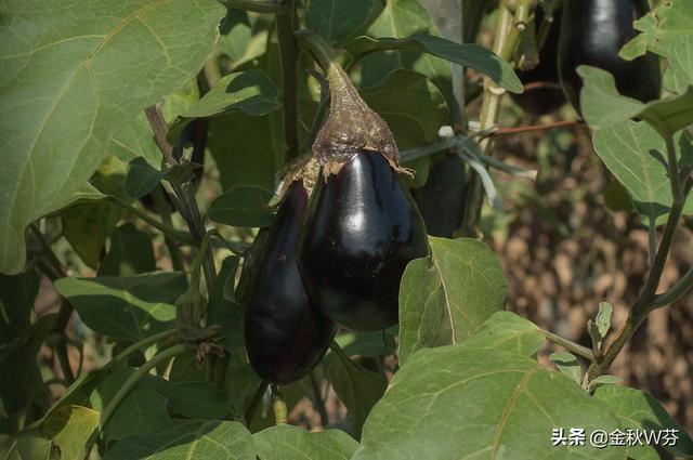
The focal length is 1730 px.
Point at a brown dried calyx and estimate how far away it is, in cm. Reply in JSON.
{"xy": [351, 128], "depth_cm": 124.5}
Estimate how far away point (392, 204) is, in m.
1.220
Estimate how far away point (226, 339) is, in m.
1.387
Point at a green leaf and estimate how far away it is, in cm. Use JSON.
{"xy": [444, 52], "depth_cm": 129.0}
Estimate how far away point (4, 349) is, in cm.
168.8
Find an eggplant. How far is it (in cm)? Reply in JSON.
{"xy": [280, 299], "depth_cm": 127.7}
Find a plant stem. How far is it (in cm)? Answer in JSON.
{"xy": [135, 379], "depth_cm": 137.4}
